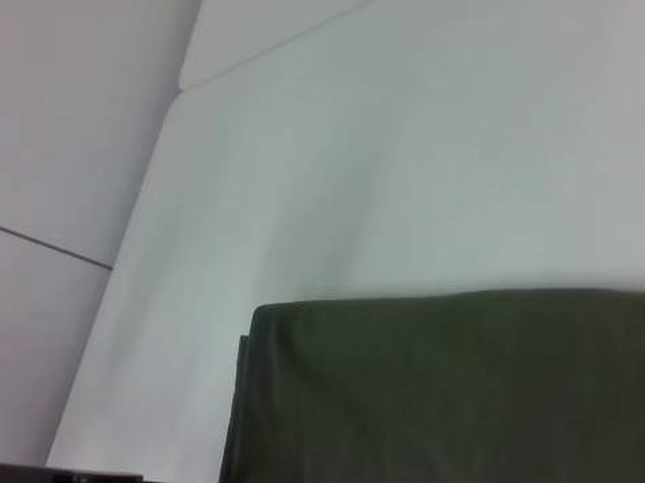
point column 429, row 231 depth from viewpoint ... 0.444m.
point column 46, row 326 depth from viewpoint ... 0.870m.
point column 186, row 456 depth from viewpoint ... 0.591m.
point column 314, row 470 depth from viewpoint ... 0.441m.
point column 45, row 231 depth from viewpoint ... 0.872m.
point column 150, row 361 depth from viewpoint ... 0.710m.
